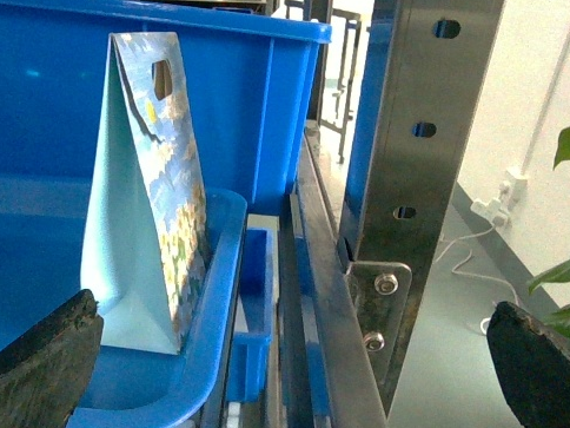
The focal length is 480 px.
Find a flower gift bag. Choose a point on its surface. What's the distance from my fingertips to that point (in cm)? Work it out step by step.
Where the fingertips would meet: pixel (296, 308), depth ≈ 10.1 cm
Flower gift bag: pixel (144, 265), depth ≈ 23.7 cm
Forward = object depth - fingertip depth = 23.7 - 10.1 = 13.6 cm
Right of the fingertips ≈ -6.4 cm
Down from the fingertips ≈ 1.0 cm
Distance = √(forward² + right² + down²) = √(13.6² + (-6.4)² + 1.0²) = 15.1 cm
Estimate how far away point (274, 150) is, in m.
0.406
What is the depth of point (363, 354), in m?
0.235
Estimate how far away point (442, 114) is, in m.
0.238
